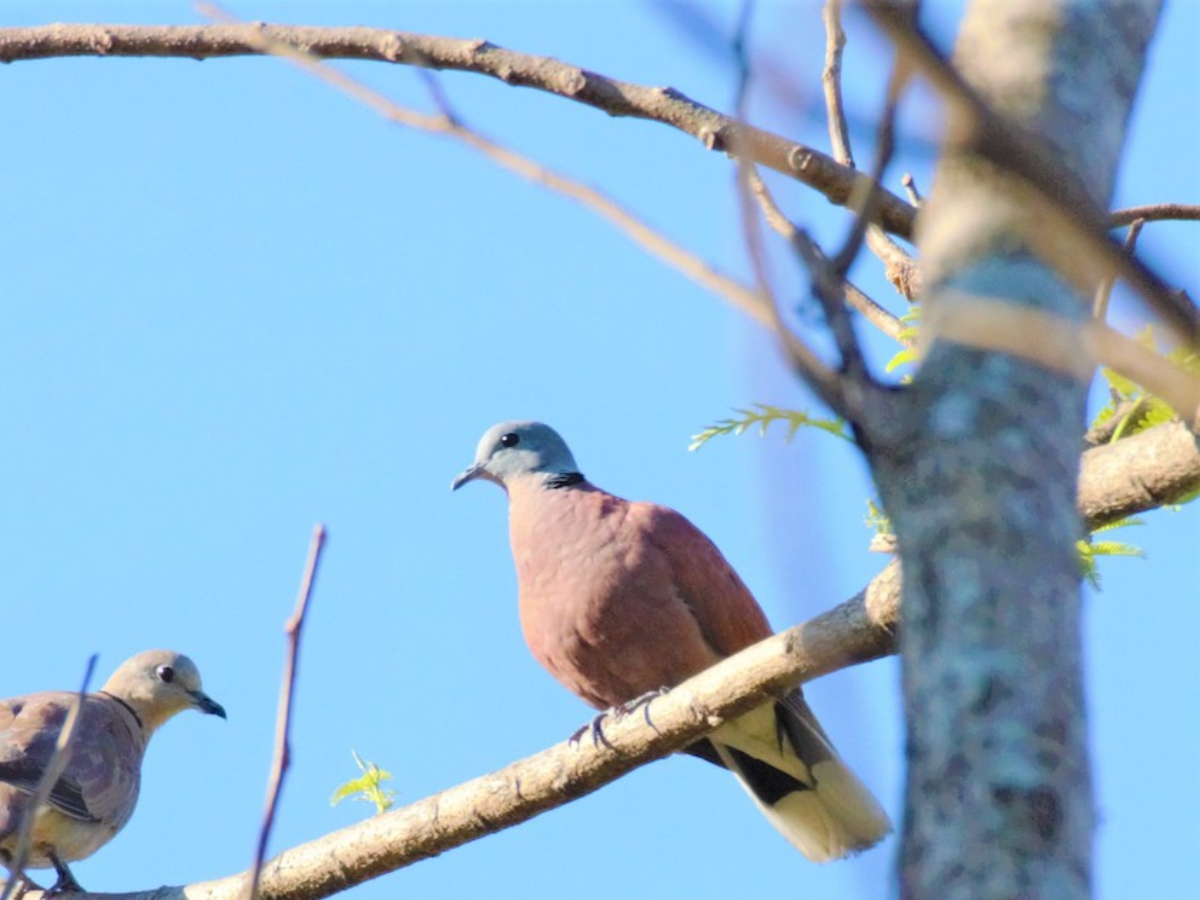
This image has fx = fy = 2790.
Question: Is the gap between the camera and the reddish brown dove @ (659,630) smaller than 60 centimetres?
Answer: no

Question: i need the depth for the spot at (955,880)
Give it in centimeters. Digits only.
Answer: 49.7

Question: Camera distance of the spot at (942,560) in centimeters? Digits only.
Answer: 51.0

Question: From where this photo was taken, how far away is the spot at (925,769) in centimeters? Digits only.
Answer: 50.3

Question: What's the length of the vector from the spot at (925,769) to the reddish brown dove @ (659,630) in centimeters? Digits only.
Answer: 48.0

